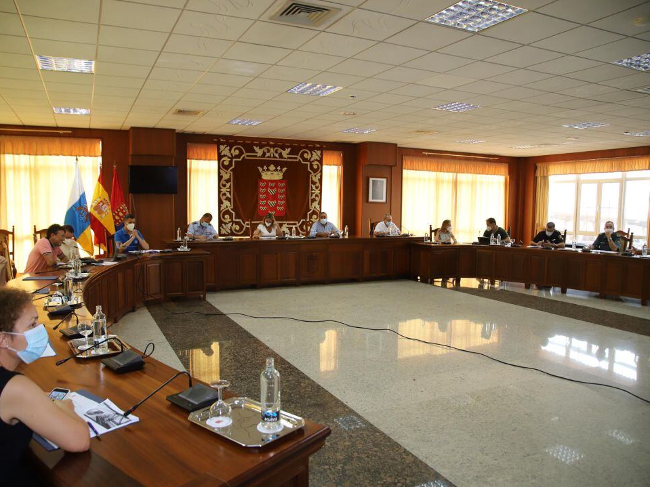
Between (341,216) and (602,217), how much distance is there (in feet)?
23.0

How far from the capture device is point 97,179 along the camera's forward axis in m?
9.20

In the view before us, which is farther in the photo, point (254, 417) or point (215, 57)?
point (215, 57)

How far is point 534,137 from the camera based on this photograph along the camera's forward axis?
9.99 m

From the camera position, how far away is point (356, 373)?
163 inches

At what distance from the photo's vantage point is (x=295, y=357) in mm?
4559

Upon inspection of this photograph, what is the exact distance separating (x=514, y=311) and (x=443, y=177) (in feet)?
22.8

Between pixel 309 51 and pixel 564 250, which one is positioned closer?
pixel 309 51

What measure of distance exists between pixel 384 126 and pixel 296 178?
2872mm

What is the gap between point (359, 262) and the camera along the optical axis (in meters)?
9.16

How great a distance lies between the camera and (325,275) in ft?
29.0

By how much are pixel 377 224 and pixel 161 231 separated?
15.5ft

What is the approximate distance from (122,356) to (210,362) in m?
2.24

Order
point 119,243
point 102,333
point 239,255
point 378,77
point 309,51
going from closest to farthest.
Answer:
point 102,333, point 309,51, point 378,77, point 119,243, point 239,255

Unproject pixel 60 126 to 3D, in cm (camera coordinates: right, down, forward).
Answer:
(-523, -232, 876)

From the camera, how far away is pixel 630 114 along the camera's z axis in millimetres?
7342

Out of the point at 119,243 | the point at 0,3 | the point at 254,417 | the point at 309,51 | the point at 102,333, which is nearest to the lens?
the point at 254,417

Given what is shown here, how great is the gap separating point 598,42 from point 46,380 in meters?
5.01

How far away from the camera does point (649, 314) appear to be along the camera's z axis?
6.78 metres

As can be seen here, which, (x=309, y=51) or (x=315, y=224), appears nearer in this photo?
(x=309, y=51)

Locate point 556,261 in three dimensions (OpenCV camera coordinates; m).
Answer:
(4.25, 0.33, 8.43)

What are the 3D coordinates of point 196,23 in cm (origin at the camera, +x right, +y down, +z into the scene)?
(-109, -186, 378)

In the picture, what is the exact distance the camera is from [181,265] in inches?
275
